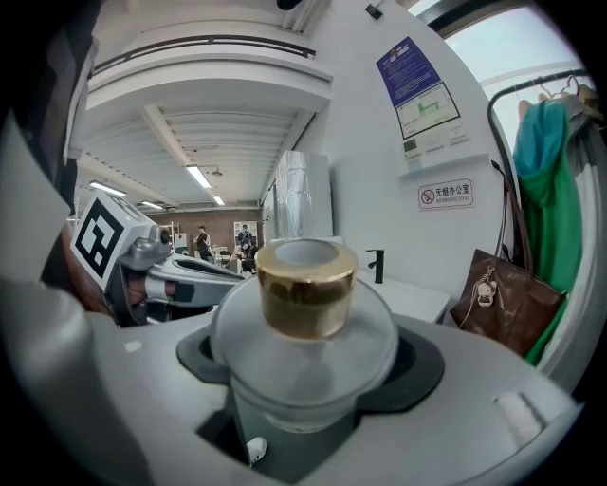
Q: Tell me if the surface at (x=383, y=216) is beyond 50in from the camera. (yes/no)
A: no
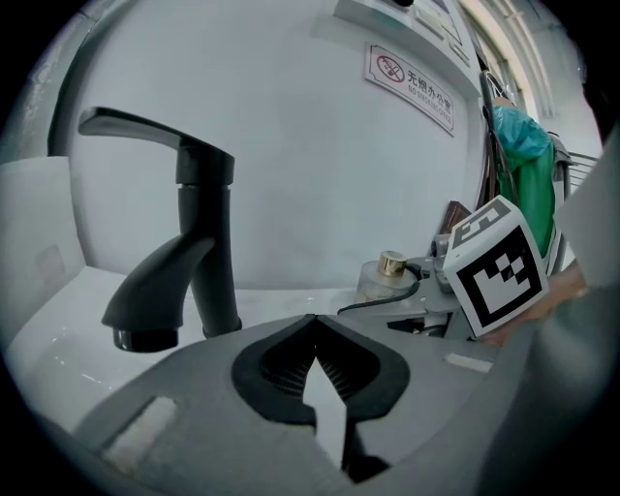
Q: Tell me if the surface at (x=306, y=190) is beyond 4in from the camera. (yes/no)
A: yes
